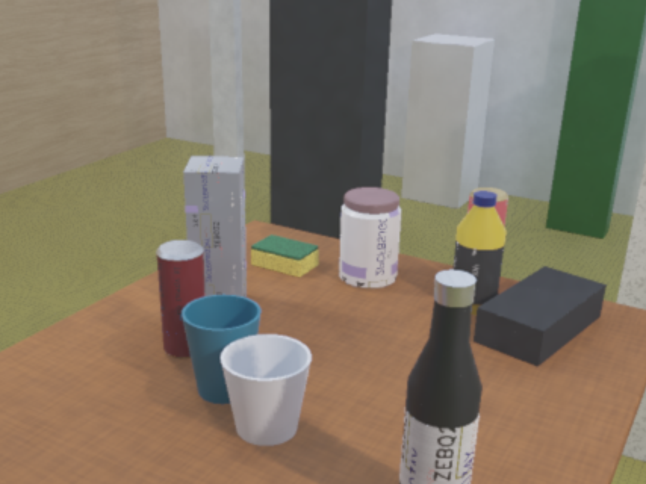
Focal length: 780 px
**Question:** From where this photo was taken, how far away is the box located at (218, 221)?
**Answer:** about 0.969 meters

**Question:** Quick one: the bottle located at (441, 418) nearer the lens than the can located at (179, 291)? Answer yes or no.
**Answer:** yes

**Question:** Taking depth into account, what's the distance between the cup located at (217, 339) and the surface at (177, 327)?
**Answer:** about 0.124 meters

